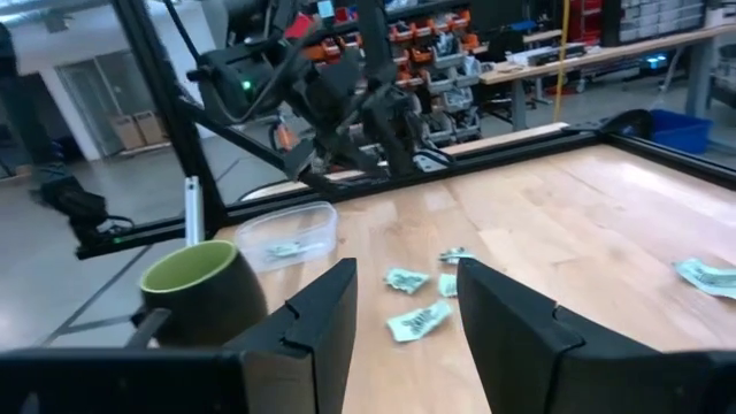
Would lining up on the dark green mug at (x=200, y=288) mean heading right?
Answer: No
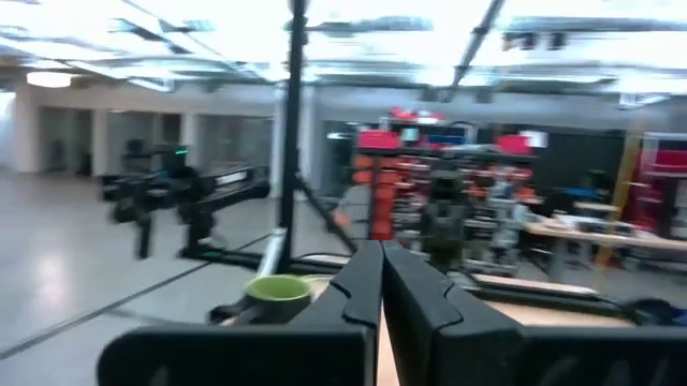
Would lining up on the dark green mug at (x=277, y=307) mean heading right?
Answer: No
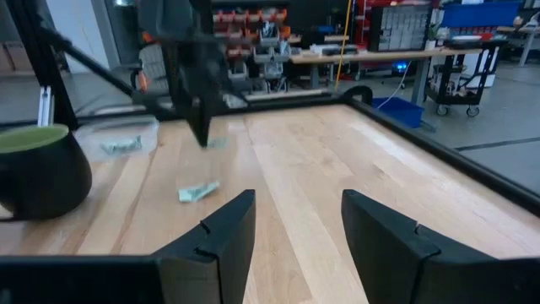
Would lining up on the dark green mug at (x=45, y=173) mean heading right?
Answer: No
